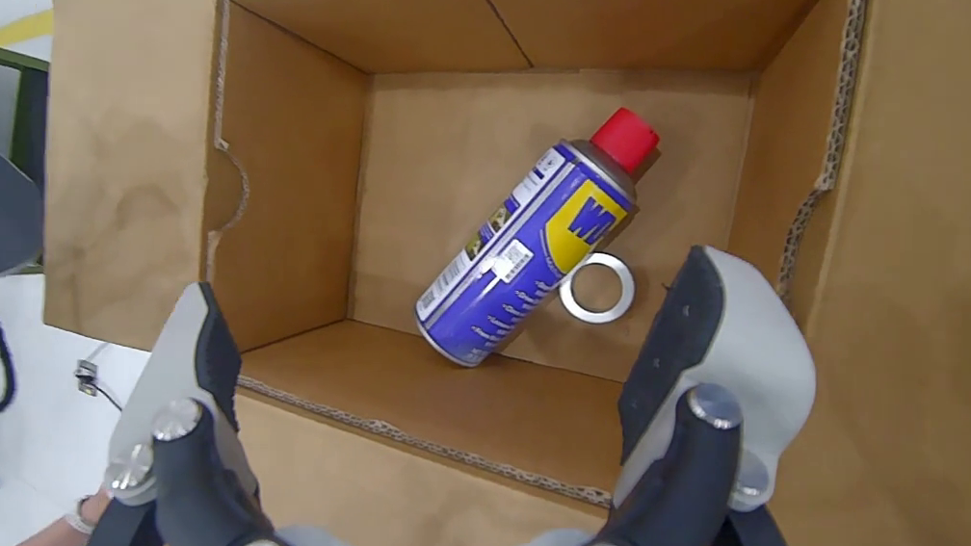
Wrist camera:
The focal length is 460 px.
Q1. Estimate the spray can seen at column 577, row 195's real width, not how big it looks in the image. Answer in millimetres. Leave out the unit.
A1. 61

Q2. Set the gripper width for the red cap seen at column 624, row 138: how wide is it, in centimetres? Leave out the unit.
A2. 3.3

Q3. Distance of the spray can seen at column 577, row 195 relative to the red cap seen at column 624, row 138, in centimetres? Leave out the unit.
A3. 4.6

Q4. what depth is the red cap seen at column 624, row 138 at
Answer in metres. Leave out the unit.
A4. 0.274

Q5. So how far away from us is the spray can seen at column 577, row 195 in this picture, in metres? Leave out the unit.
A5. 0.272

